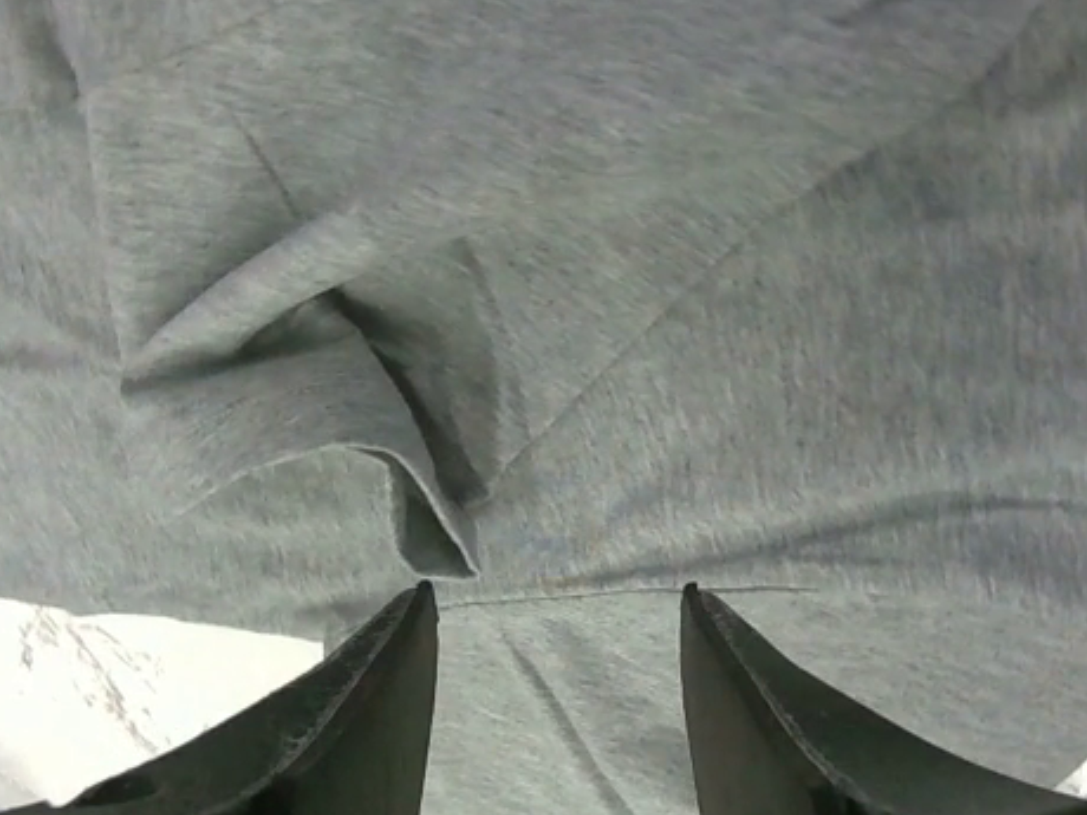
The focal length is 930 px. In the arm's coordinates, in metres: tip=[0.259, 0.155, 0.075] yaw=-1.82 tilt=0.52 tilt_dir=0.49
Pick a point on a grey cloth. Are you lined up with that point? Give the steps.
Grey cloth: at (847, 270)
Spot straight below the gripper: (658, 455)
Gap right in the image: about 0.034 m
Gap up in the image: about 0.044 m
Image right, in the arm's axes = (cos(yaw), sin(yaw)) = (cos(-1.82), sin(-1.82)) = (-0.247, -0.969)
Image up, in the arm's axes = (-sin(yaw), cos(yaw)) = (0.969, -0.247)
Move = gap right * image right + gap up * image up = 0.034 * (-0.247, -0.969) + 0.044 * (0.969, -0.247) = (0.034, -0.044) m
New position = tip + move = (0.259, 0.155) + (0.034, -0.044) = (0.293, 0.111) m
Length of the move = sqrt(0.034^2 + (-0.044)^2) = 0.056 m
Lined up (within 0.02 m)? 0.056 >= 0.02, so no
